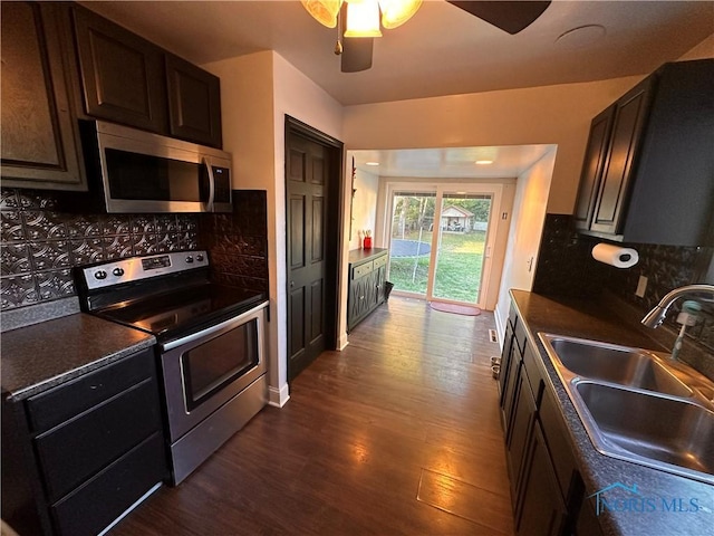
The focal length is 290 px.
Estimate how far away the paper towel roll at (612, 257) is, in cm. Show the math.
Edge pixels: (591, 251), (638, 261)
Actual size ≈ 26.4 cm
Apparent size = √((638 - 591)² + (261 - 251)²) = 48 px
Distance from the camera = focal length · actual size / apparent size = 290 · 26.4 / 48 = 159.5 cm
